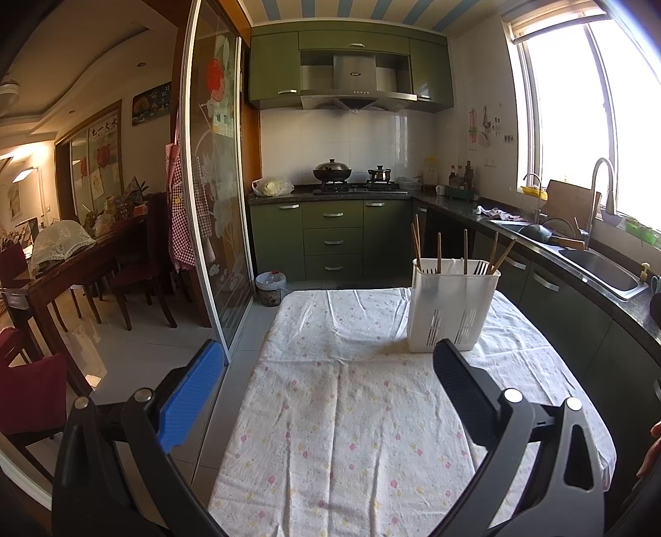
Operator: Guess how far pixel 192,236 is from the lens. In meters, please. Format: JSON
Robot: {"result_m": 1.02}
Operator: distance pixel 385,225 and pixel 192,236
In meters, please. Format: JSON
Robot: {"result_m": 1.43}
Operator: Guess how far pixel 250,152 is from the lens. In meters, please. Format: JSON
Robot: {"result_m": 1.91}
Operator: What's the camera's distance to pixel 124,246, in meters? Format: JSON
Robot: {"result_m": 1.58}
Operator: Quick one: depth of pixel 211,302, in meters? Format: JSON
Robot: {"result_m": 1.17}
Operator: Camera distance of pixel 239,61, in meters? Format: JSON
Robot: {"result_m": 1.31}
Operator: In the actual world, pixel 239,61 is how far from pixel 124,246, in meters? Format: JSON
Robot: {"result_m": 1.71}
